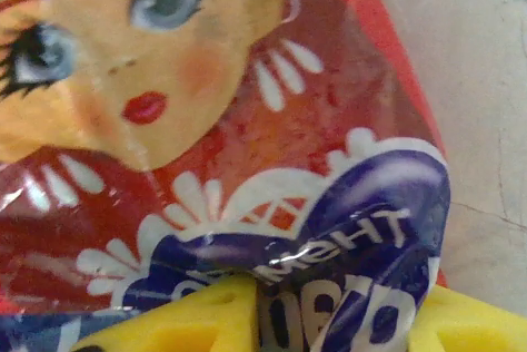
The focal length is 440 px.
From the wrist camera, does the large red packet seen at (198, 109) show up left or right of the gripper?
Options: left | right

left

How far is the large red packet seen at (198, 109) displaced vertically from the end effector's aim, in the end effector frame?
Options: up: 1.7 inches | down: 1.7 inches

up: 1.7 inches

